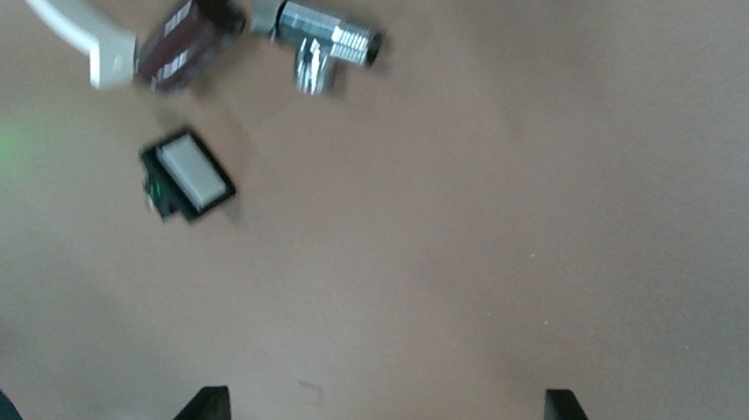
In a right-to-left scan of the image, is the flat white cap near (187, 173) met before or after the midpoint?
After.
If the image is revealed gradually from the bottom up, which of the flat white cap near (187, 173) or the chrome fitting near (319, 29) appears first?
The flat white cap.
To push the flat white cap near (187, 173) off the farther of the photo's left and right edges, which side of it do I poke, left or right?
Left.
